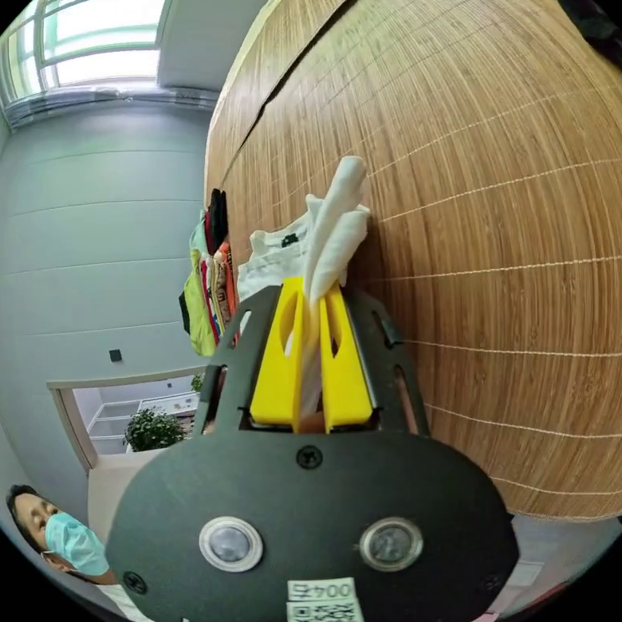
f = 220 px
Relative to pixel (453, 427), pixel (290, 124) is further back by 174 millimetres.
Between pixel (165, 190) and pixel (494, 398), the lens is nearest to pixel (494, 398).
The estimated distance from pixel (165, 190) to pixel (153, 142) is 584 millimetres.
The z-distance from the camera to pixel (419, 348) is 212 millimetres.
